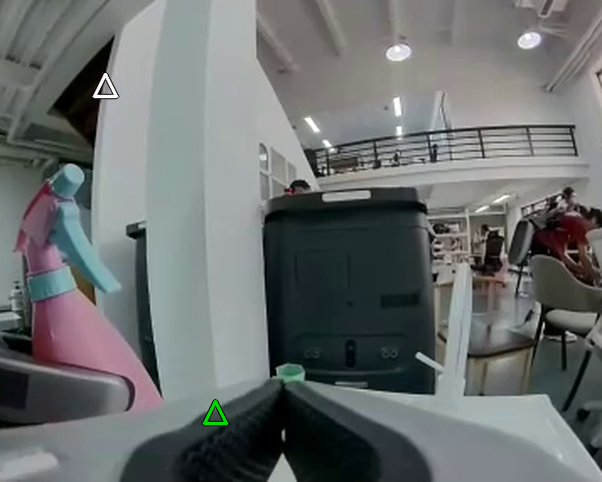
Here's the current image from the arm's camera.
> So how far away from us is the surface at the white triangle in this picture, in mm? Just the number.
1099
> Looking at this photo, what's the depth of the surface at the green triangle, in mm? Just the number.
56
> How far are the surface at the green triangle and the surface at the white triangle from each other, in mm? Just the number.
1773
